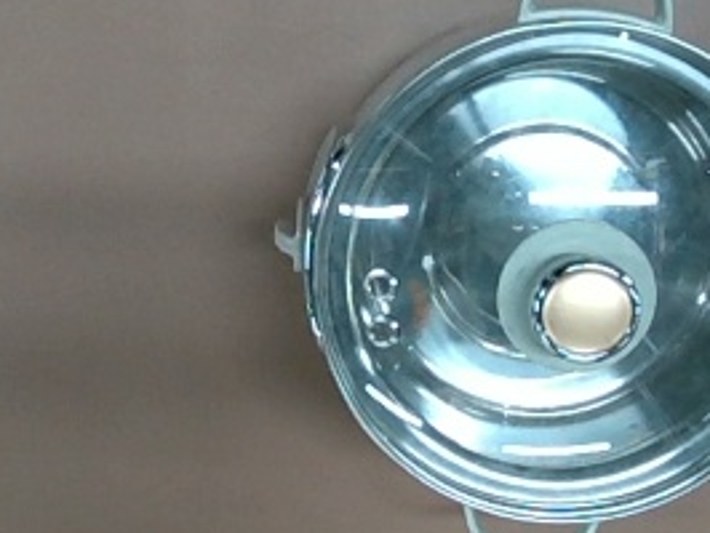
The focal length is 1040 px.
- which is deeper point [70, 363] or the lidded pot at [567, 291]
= point [70, 363]
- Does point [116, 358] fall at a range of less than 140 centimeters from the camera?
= yep
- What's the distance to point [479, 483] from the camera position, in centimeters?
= 50.6
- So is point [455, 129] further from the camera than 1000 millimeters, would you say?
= nope
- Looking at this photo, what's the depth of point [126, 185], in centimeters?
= 61.5
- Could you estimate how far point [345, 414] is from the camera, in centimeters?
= 63.5
